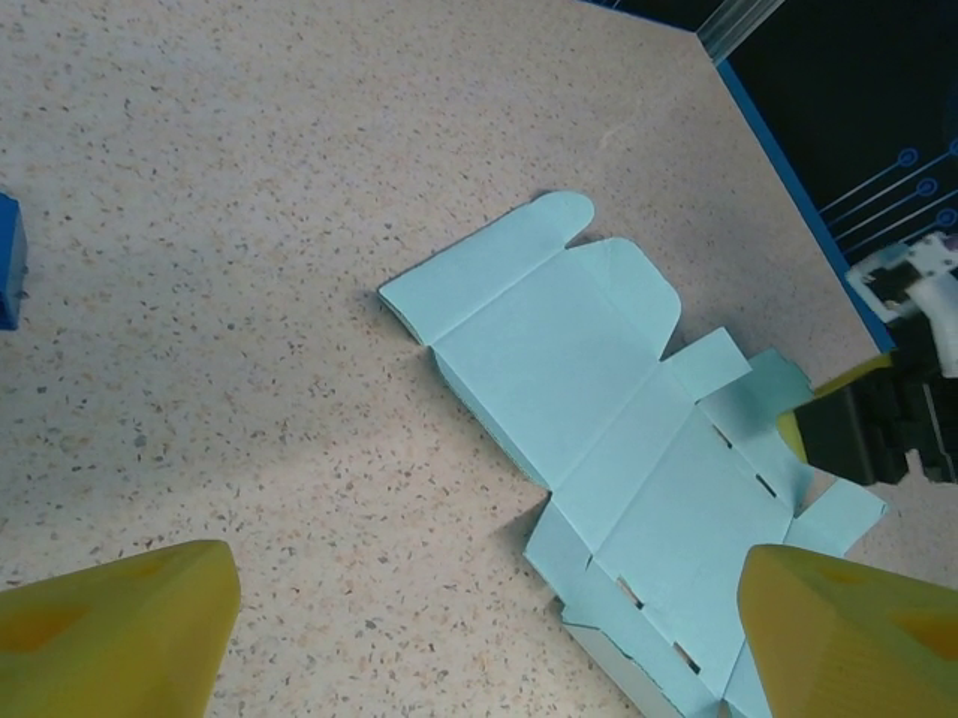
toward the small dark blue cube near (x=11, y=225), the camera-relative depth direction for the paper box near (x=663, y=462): closer
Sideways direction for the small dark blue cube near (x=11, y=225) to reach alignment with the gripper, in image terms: right.
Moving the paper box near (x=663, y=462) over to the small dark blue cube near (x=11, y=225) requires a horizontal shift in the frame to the left.
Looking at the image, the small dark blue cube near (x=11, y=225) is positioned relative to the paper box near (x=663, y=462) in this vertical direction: up.
